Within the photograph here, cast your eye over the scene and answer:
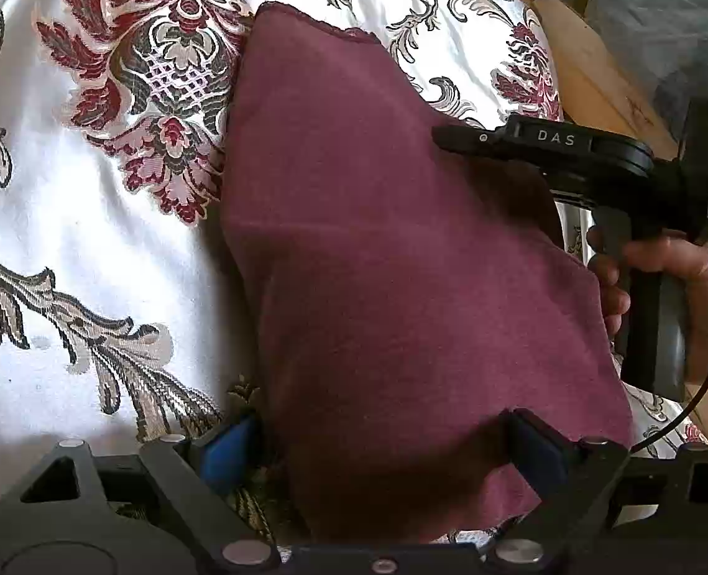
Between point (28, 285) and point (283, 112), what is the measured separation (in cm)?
13.4

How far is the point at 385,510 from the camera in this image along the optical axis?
128 millimetres

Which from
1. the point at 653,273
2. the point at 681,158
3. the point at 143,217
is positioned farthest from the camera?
the point at 653,273

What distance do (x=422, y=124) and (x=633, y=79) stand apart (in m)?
0.402

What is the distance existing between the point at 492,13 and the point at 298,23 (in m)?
0.277

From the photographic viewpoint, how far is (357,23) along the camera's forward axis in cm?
30.7

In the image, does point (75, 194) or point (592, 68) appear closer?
point (75, 194)

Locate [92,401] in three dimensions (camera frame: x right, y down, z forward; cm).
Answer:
(-8.0, 3.3, 12.2)

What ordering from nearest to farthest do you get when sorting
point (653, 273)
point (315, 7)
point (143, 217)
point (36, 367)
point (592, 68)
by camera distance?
1. point (36, 367)
2. point (143, 217)
3. point (653, 273)
4. point (315, 7)
5. point (592, 68)

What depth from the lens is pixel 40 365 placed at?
0.115 m

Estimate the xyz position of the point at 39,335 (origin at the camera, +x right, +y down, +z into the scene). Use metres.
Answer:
(-0.097, 0.014, 0.119)

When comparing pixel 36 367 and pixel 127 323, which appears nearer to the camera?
pixel 36 367

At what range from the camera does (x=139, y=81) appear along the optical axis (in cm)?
18.2

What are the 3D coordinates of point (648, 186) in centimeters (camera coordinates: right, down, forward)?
(15.8, -5.7, 21.3)

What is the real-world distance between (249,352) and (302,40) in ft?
0.537

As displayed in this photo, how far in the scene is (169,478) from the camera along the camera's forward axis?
8.1 centimetres

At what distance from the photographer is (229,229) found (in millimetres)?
173

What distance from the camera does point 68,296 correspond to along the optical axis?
0.133 metres

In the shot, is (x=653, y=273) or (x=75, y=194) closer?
(x=75, y=194)

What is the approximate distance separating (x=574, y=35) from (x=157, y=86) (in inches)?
23.03

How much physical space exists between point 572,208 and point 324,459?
0.420 meters

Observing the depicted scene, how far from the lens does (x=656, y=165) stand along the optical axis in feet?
0.690

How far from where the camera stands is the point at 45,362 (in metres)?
0.117
